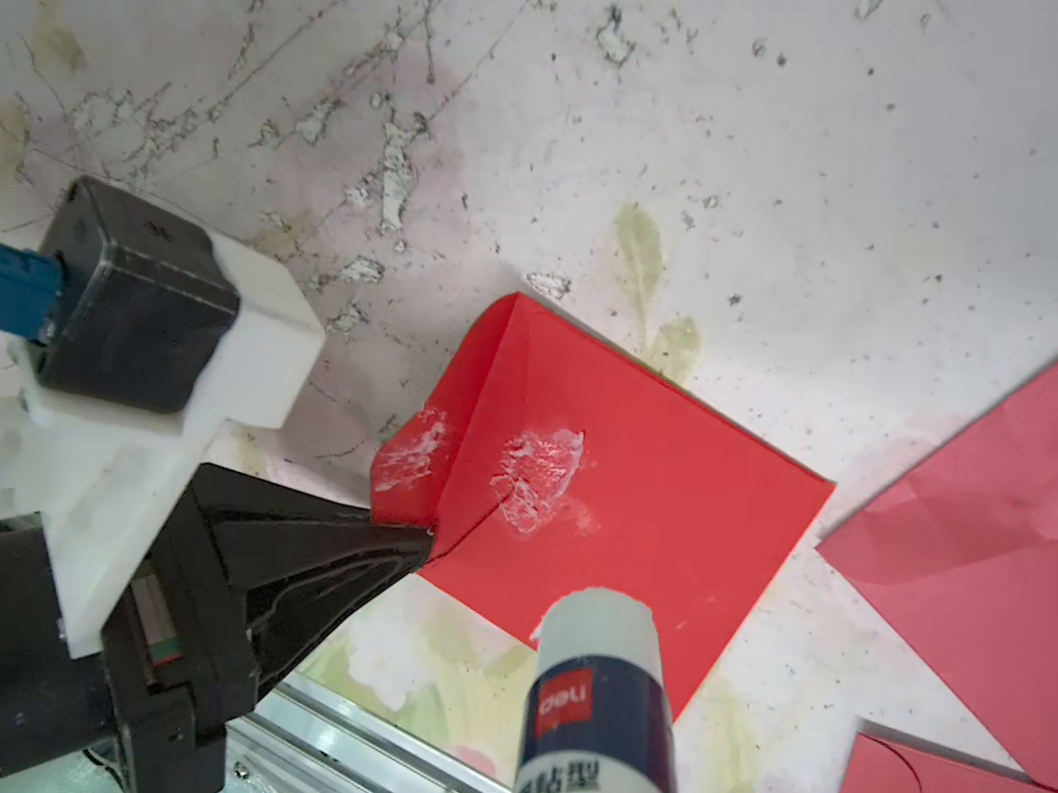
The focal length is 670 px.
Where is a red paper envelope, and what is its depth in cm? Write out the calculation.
Location: (576, 477)
Edges: (426, 406), (750, 609)
Apparent size = √((750 − 426)² + (609 − 406)²) = 382 px
Actual size ≈ 12.0 cm
Distance = focal length × actual size ÷ apparent size = 670 × 12.0 ÷ 382 = 21.0 cm
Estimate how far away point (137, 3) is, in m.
0.234
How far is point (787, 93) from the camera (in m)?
0.168
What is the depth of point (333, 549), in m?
0.209
